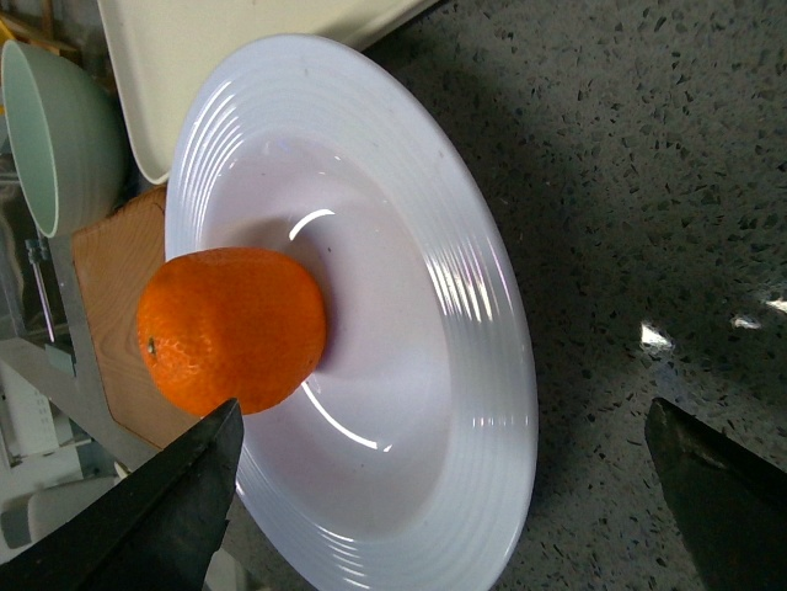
From the gripper's perspective, how far above or below its aim is the plate near (386, 477)?
A: up: 0.085 m
B: down: 0.085 m
B
How far is the orange near (230, 319) from my fingertips?
A: 0.181 m
B: 0.098 m
C: 0.336 m
B
Can you see if the plate near (386, 477) is left of the fingertips?
A: No
B: Yes
B
Does the TCP fall short of the plate near (386, 477) after 0.11 m along its heading?
A: No
B: Yes
A
